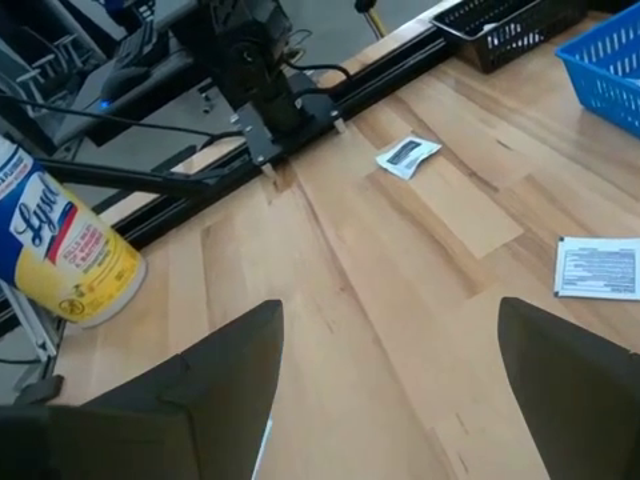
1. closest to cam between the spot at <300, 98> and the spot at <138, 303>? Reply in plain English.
Between the spot at <300, 98> and the spot at <138, 303>, the lens is nearest to the spot at <138, 303>.
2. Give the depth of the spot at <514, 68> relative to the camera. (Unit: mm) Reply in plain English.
The spot at <514, 68> appears at a camera distance of 461 millimetres.
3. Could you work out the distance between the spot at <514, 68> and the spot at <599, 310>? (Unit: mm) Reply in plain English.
From the spot at <514, 68> to the spot at <599, 310> it is 319 millimetres.
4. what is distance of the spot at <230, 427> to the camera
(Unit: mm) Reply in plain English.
The spot at <230, 427> appears at a camera distance of 72 millimetres.
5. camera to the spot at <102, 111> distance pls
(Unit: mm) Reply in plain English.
The spot at <102, 111> appears at a camera distance of 950 millimetres.
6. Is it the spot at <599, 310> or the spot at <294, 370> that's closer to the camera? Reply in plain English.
Between the spot at <599, 310> and the spot at <294, 370>, the one that comes first in depth is the spot at <599, 310>.
